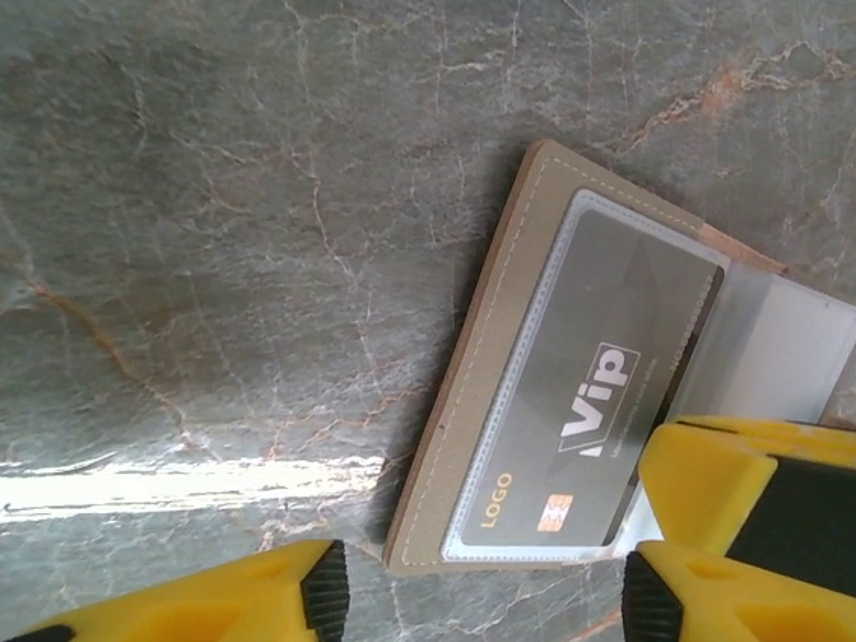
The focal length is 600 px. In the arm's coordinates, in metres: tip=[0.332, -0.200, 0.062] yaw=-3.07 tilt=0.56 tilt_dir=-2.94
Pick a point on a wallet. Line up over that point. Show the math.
Wallet: at (462, 421)
Going straight down, the gripper lands at: (370, 433)
Offset right in the picture ≈ 0.021 m
Offset up in the picture ≈ -0.001 m
Picture right, in the arm's axes = (cos(yaw), sin(yaw)) = (cos(-3.07), sin(-3.07)) = (-0.997, -0.072)
Picture up, in the arm's axes = (-sin(yaw), cos(yaw)) = (0.072, -0.997)
Move = offset right * picture right + offset up * picture up = 0.021 * (-0.997, -0.072) + (-0.001) * (0.072, -0.997) = (-0.021, -0.001) m
Goal = tip + move = (0.332, -0.200) + (-0.021, -0.001) = (0.311, -0.201) m
Length of the move = sqrt((-0.021)^2 + (-0.001)^2) = 0.021 m
Lined up before the move (within 0.02 m)? 0.021 >= 0.02, so no
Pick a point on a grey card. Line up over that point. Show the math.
Grey card: at (606, 391)
Going straight down, the gripper lands at: (370, 433)
Offset right in the picture ≈ 0.060 m
Offset up in the picture ≈ 0.000 m
Picture right, in the arm's axes = (cos(yaw), sin(yaw)) = (cos(-3.07), sin(-3.07)) = (-0.997, -0.072)
Picture up, in the arm's axes = (-sin(yaw), cos(yaw)) = (0.072, -0.997)
Move = offset right * picture right + offset up * picture up = 0.060 * (-0.997, -0.072) + 0.000 * (0.072, -0.997) = (-0.060, -0.004) m
Goal = tip + move = (0.332, -0.200) + (-0.060, -0.004) = (0.272, -0.204) m
Length of the move = sqrt((-0.060)^2 + (-0.004)^2) = 0.060 m
Lined up before the move (within 0.02 m)? 0.060 >= 0.02, so no
